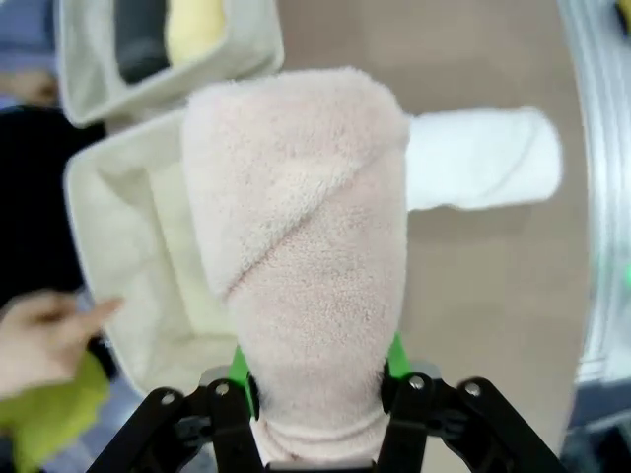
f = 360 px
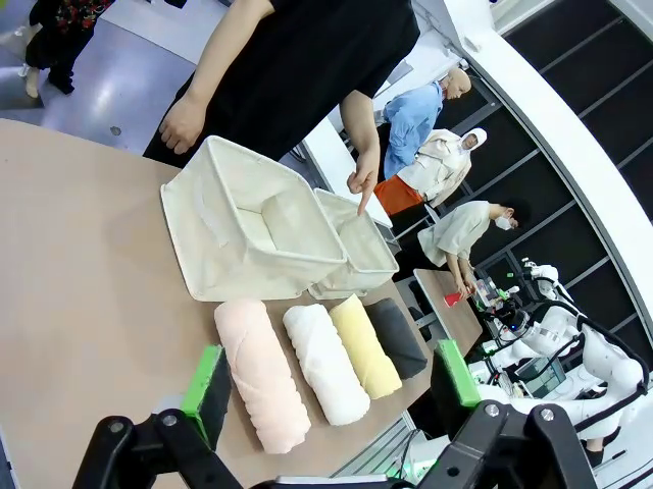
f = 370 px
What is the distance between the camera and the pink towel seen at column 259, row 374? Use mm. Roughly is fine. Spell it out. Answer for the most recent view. Four hundred fifty-two millimetres
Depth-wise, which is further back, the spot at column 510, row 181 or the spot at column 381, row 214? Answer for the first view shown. The spot at column 510, row 181
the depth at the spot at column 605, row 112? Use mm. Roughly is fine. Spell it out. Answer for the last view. Three thousand eighty millimetres
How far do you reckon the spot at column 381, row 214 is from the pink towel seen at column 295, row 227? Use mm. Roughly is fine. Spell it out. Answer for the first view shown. Twenty-four millimetres
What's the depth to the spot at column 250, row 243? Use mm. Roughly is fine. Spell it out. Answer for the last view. Four hundred sixty-one millimetres
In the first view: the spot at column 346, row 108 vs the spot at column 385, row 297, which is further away The spot at column 385, row 297
